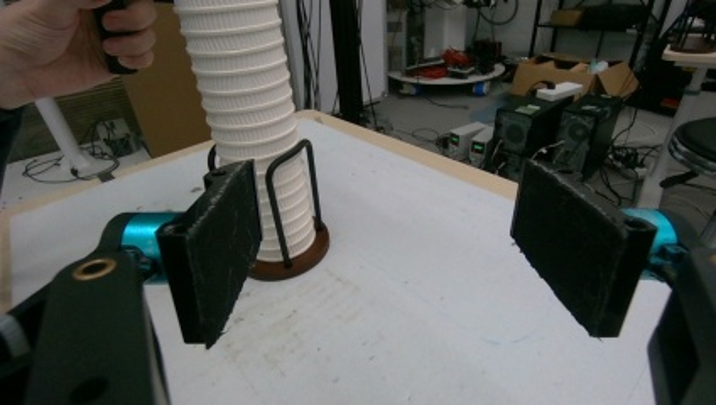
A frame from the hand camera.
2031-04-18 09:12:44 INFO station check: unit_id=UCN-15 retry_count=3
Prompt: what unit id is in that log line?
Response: UCN-15

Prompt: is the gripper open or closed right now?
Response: The gripper is open, with a wide gap between its two black pads.

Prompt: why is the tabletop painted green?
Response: It isn't green, it's white.

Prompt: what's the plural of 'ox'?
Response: Oxen

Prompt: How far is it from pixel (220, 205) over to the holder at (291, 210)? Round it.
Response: 27 centimetres.

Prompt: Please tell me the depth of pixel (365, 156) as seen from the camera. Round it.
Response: 60 centimetres.

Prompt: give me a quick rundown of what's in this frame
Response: A gripper with two black pads reaches over a white tabletop, where a tall stack of white ribbed pieces stands in a black wire holder with a round brown base. A person's hand is at the upper left. Behind the table is a cluttered room with black boxy equipment, loose cables, a cardboard box and a stool.

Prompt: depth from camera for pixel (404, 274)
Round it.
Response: 36 centimetres.

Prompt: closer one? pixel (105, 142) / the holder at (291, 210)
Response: The holder at (291, 210).

